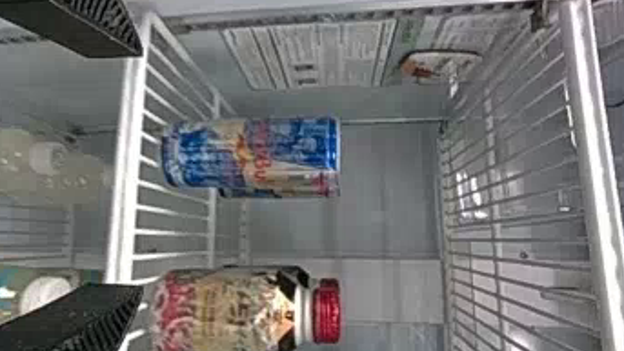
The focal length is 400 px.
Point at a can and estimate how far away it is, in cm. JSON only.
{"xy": [270, 157], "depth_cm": 28.1}
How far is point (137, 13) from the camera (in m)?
0.29
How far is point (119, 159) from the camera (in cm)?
25.4
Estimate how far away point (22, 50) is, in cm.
35.1
